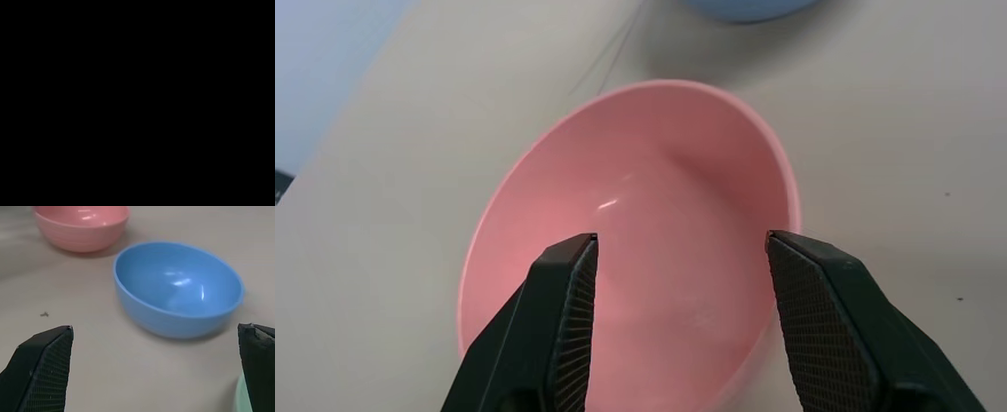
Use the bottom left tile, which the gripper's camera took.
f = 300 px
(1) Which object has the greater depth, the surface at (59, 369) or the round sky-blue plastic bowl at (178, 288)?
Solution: the round sky-blue plastic bowl at (178, 288)
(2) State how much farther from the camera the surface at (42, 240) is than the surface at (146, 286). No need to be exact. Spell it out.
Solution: six centimetres
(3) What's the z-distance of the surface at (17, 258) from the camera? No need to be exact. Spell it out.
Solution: thirty-five centimetres
